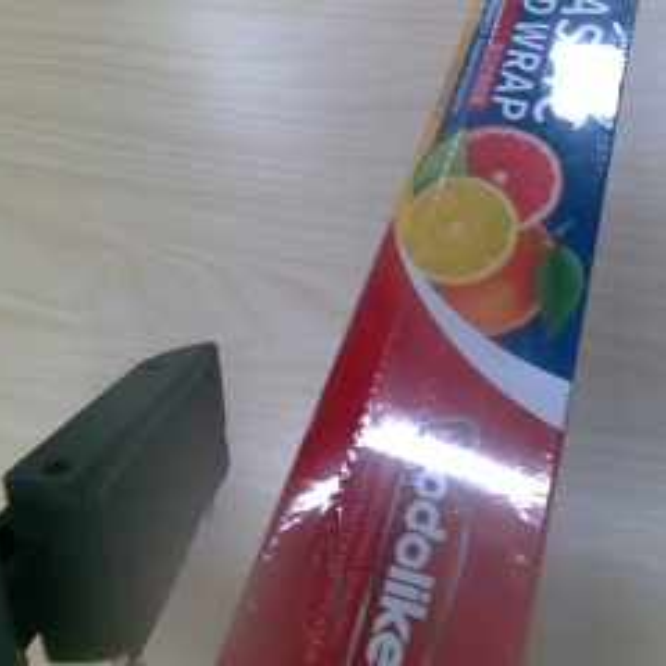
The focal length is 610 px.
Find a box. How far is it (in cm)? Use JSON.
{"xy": [392, 581], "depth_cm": 10.2}
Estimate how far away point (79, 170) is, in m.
0.248
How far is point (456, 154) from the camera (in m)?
0.154
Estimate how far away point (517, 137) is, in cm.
15.6
